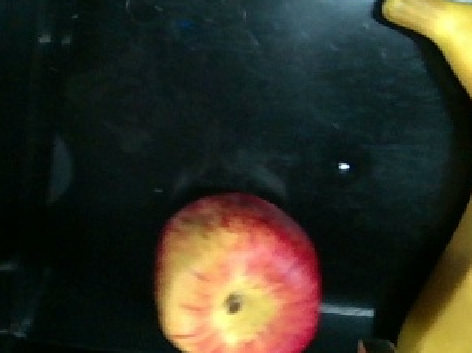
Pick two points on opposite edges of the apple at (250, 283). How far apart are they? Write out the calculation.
Physical size ≈ 6.6 cm
Endpoints: (154, 283), (320, 283)
Size in pixels = 320 − 154 = 166 px
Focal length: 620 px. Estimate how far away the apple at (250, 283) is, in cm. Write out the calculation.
Distance = focal length × physical size / size in pixels = 620 × 6.6 / 166 = 24.7 cm
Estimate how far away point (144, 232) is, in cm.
30.6
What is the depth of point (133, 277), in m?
0.31
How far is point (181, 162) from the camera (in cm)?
29.8
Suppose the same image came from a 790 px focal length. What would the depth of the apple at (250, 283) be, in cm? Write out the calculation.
Distance = focal length × physical size / size in pixels = 790 × 6.6 / 166 = 31.4 cm
